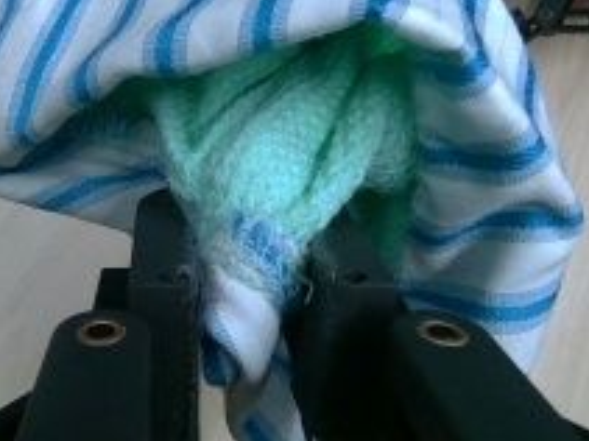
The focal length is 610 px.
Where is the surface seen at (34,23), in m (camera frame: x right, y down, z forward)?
(-0.041, -0.031, 0.090)

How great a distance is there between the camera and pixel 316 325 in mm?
85

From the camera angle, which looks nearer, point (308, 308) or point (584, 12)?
point (308, 308)

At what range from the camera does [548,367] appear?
293 mm

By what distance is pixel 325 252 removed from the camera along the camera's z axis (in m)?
0.088

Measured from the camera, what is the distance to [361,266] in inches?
3.35

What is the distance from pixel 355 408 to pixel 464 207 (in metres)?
0.037

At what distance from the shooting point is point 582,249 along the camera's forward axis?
0.319 meters

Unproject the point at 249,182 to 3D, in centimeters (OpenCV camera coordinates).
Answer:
(-0.7, -0.6, 9.1)

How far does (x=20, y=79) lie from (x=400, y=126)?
6.1 centimetres

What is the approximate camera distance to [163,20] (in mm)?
84

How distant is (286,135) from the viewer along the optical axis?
9.3 centimetres

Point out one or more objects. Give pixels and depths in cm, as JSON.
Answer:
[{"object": "garment", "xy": [261, 46], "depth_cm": 8.1}]

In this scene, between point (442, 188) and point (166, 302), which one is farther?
point (442, 188)

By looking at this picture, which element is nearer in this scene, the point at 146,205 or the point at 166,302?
the point at 166,302

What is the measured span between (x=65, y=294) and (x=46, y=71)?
0.179 m

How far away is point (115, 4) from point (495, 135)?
59 millimetres

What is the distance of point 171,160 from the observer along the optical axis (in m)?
0.094
